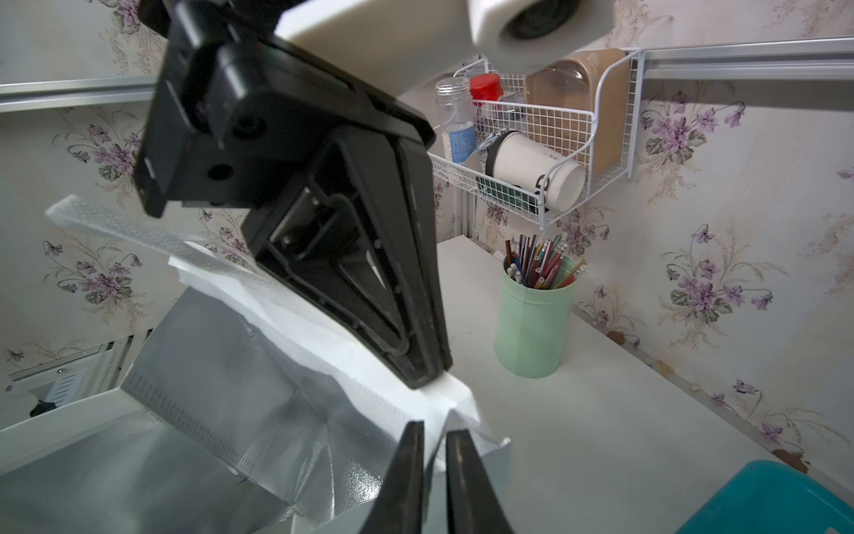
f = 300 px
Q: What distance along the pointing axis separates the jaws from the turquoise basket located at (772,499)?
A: 8.2 cm
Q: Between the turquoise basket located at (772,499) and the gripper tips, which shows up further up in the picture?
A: The gripper tips
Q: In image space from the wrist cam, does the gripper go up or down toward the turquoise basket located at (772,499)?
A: Down
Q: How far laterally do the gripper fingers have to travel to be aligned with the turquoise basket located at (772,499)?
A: 28.6 cm right
